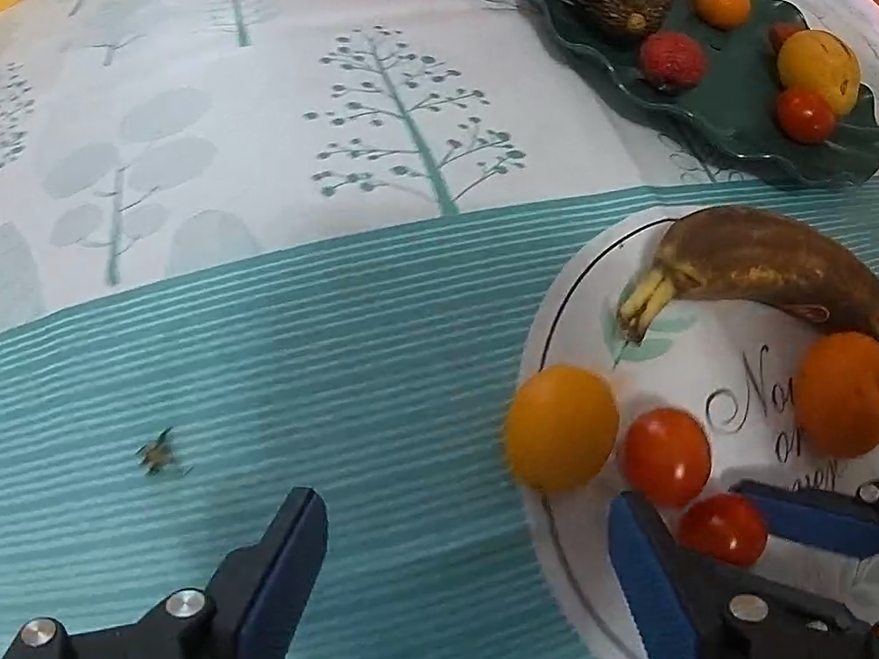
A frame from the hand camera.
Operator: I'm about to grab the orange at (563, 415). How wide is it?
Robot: Roughly 3.1 cm
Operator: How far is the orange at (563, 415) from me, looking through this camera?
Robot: Roughly 14.0 cm
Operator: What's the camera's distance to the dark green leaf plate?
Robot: Roughly 23.4 cm
